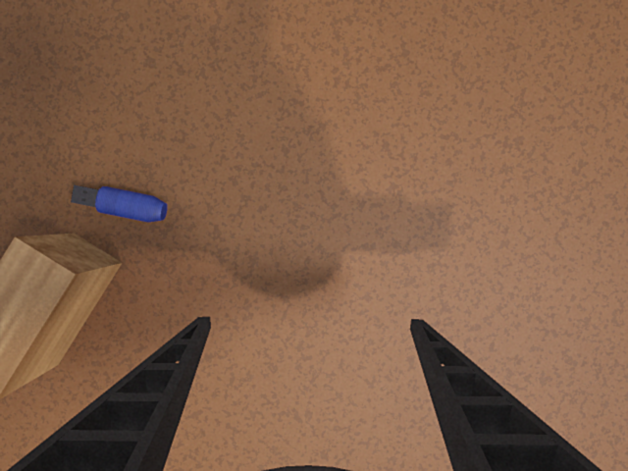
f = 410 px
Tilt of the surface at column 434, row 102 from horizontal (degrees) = 0
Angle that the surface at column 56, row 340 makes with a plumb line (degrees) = 0
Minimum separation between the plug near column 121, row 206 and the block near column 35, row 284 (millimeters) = 15
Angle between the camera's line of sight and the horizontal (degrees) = 87
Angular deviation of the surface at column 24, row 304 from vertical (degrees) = 90
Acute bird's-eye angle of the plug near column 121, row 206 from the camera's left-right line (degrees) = 12
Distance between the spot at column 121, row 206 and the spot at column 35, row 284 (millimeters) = 46
